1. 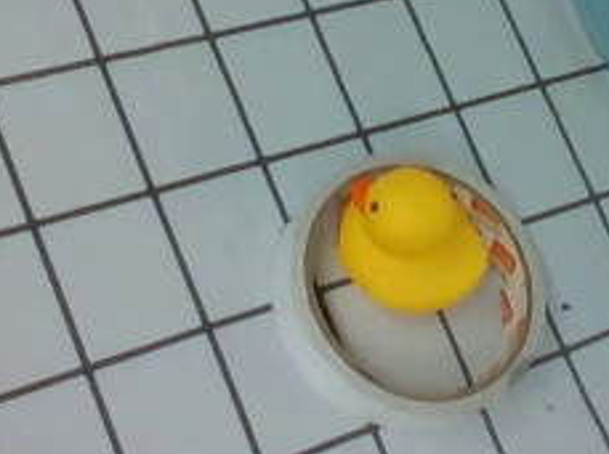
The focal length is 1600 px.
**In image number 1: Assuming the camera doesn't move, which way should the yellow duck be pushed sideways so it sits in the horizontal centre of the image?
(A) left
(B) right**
(A)

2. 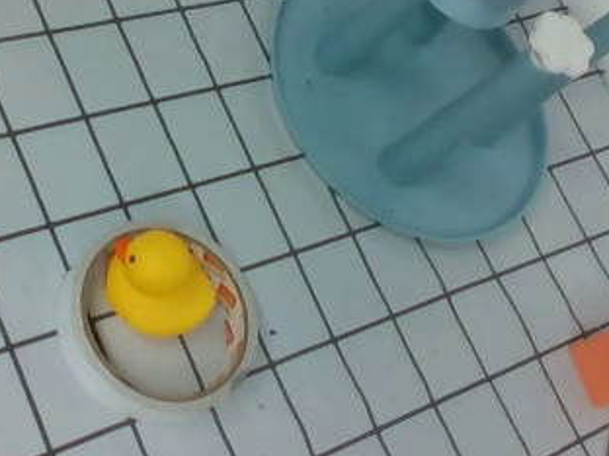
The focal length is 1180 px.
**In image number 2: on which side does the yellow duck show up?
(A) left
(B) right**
(A)

